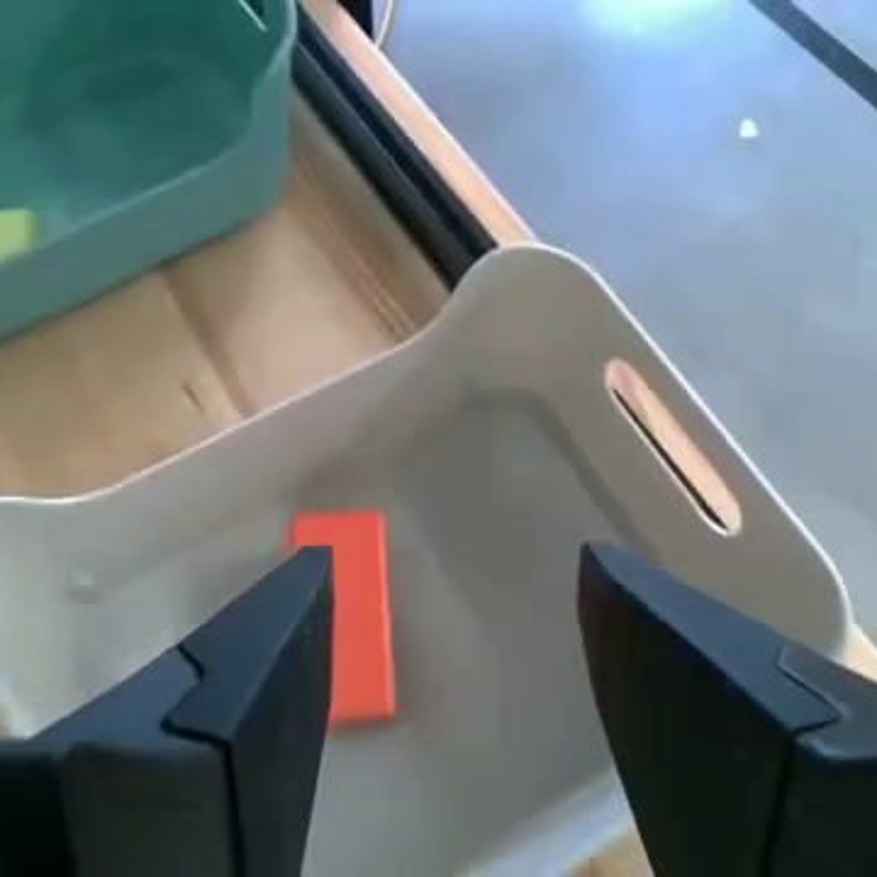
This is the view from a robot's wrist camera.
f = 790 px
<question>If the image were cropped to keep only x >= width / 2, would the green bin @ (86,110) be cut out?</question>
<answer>yes</answer>
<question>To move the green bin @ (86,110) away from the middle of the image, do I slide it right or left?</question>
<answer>left</answer>
